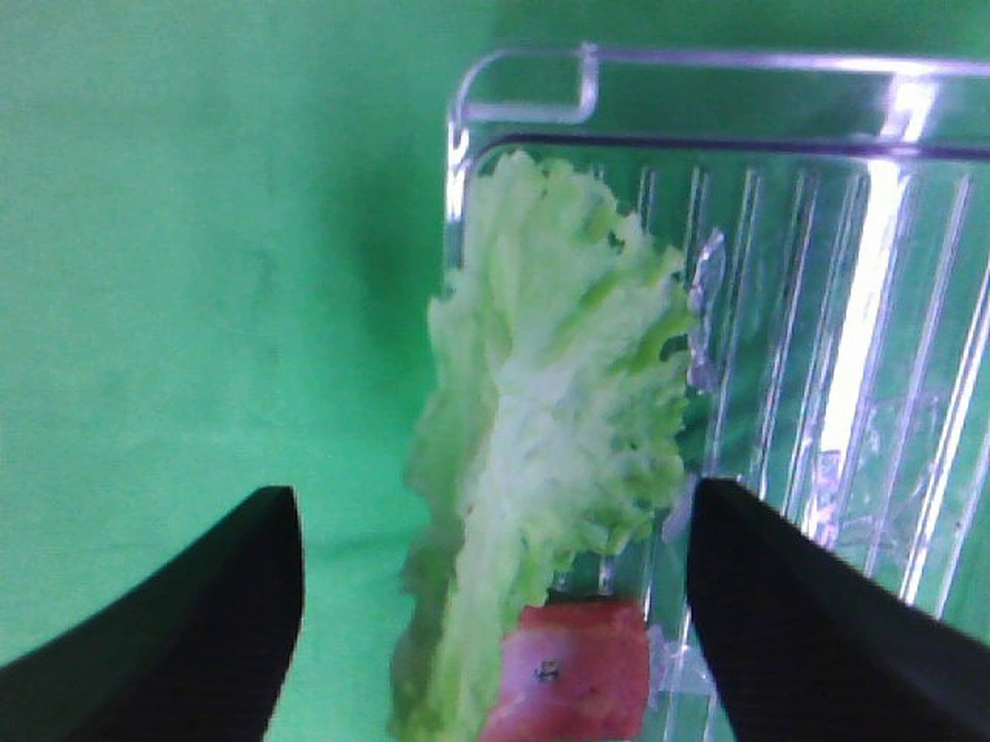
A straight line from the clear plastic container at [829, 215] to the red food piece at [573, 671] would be one hundred twenty-nine millimetres long.
